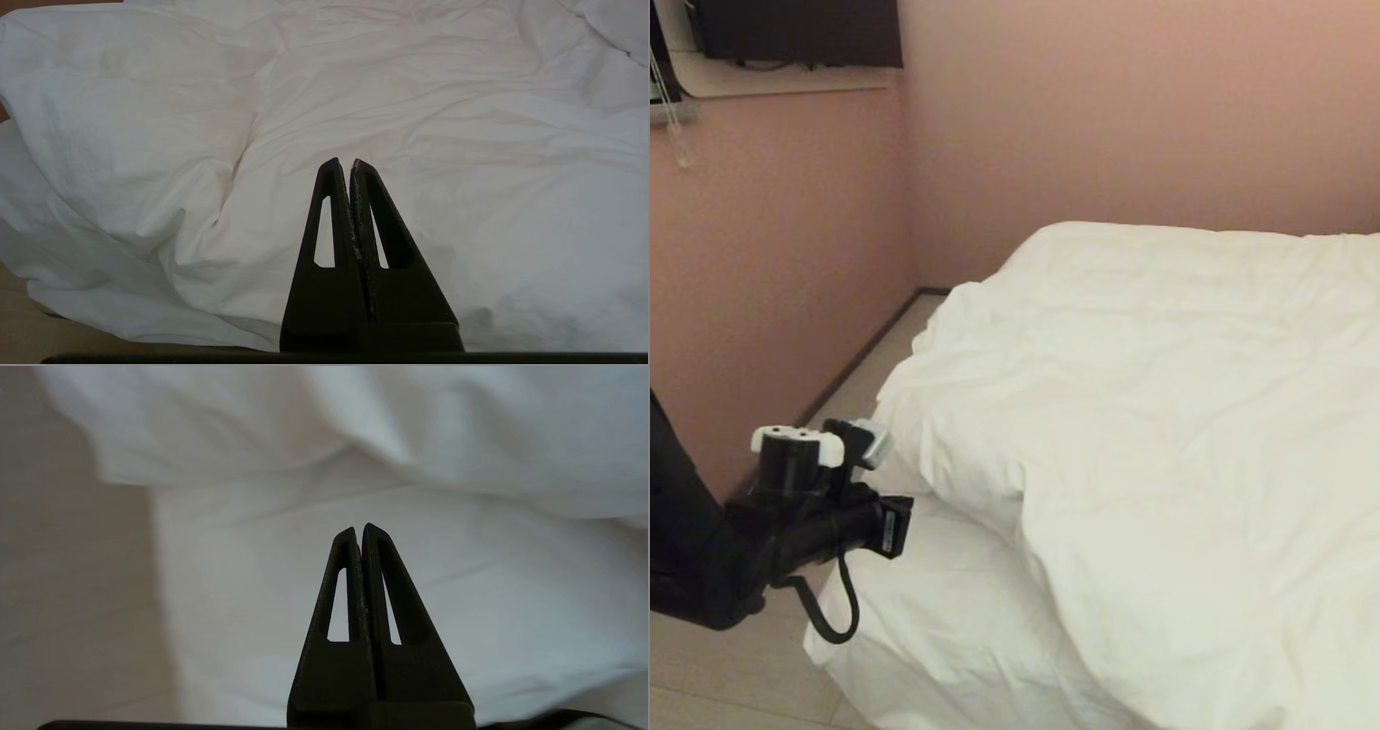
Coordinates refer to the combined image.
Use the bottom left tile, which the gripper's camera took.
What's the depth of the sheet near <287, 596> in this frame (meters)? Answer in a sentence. The distance from the camera to the sheet near <287, 596> is 0.222 meters.
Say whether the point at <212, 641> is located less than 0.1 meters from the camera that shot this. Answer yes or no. no
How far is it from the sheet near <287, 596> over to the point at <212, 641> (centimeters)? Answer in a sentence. As the crow flies, the sheet near <287, 596> to the point at <212, 641> is 5.7 centimeters.
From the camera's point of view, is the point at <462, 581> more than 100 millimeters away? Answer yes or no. yes
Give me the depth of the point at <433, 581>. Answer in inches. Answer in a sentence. The point at <433, 581> lies at roughly 8.9 inches from the camera.
